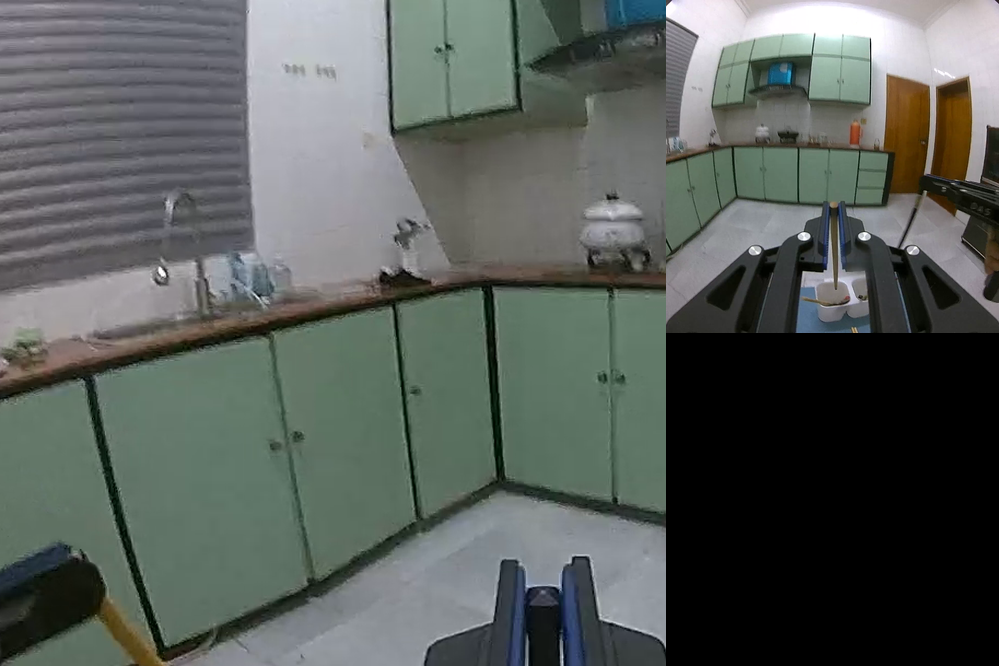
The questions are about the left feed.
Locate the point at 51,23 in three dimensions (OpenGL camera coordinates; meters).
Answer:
(-0.911, 0.917, -1.756)

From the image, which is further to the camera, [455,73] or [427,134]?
[427,134]

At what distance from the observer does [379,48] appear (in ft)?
8.34

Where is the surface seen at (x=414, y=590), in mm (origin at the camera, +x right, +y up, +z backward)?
(201, -704, -1751)

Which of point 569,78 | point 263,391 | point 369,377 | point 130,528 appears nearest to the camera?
point 130,528

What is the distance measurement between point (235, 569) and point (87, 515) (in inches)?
16.64

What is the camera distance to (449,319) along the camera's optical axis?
2120mm

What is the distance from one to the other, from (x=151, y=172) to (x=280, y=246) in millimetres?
544

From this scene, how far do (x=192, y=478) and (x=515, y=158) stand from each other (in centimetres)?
186.9

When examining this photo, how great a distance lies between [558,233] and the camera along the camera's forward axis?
8.351 ft

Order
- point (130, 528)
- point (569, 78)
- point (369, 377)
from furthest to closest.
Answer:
point (569, 78) > point (369, 377) > point (130, 528)

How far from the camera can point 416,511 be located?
2051mm

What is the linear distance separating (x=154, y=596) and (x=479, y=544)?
39.40 inches

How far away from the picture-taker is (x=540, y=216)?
2604 millimetres

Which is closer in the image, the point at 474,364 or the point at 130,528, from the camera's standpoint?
the point at 130,528

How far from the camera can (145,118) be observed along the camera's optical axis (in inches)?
78.49

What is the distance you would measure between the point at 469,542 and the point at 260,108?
1.60 m

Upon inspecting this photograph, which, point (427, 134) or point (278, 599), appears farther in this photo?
point (427, 134)

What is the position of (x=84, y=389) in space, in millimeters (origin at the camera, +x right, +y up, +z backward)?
(-553, -105, -1405)

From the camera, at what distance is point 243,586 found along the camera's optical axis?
1.64 metres

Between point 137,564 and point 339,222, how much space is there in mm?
1460

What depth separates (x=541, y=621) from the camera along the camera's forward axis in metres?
0.10

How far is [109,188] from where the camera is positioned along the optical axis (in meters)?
1.94
